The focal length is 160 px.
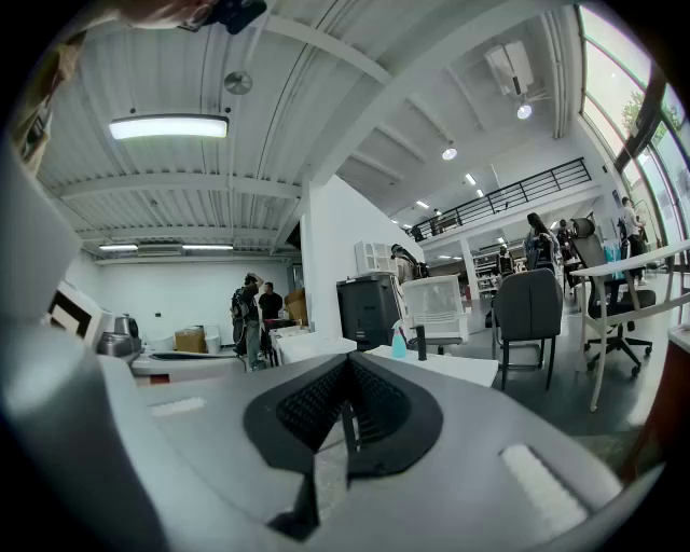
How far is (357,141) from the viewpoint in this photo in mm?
1363

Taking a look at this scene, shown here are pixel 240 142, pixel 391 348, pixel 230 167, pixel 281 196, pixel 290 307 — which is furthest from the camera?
pixel 290 307

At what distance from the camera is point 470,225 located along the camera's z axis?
14.539ft

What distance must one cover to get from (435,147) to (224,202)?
21.709 feet

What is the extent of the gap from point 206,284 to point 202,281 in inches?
5.85

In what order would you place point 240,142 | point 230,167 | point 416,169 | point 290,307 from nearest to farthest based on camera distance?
point 240,142 → point 230,167 → point 290,307 → point 416,169

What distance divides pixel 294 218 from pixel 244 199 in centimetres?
95.7

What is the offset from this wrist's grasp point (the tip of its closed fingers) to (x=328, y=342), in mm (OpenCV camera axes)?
(-146, 508, 1166)

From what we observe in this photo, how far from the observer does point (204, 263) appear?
12.866 feet

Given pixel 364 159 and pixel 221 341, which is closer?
pixel 221 341

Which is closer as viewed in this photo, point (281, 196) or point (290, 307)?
point (281, 196)

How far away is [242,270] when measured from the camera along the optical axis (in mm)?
4512

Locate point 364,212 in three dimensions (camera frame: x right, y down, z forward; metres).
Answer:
(0.434, -1.478, 3.779)

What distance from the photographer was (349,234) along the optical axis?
10.965ft

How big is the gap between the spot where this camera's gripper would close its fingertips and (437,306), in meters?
1.288

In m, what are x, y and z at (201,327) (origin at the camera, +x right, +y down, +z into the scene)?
(-4.132, 1.509, 3.576)

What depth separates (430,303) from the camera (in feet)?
3.888

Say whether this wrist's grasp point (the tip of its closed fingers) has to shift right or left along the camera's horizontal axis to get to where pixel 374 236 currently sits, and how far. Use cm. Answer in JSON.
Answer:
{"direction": "right", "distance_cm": 66.5}

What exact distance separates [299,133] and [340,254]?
2060mm

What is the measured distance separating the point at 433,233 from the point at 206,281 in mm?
7964

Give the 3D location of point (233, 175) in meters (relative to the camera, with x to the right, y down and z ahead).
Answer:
(-1.575, -1.374, 1.783)

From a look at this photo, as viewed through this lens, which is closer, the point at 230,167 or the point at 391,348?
the point at 391,348

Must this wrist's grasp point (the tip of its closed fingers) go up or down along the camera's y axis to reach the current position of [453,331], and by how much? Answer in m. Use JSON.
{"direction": "down", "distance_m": 0.384}

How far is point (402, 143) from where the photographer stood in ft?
14.778

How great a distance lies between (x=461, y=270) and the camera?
5296 millimetres

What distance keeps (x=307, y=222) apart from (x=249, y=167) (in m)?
1.138

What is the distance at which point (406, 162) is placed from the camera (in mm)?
5468
